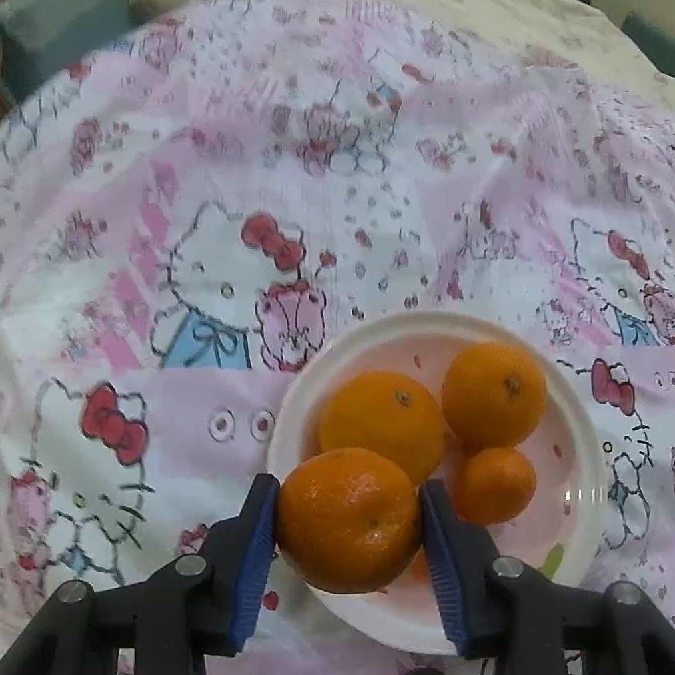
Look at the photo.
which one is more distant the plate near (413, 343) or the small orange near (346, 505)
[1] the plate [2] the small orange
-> [1]
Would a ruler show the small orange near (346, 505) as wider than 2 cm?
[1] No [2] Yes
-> [2]
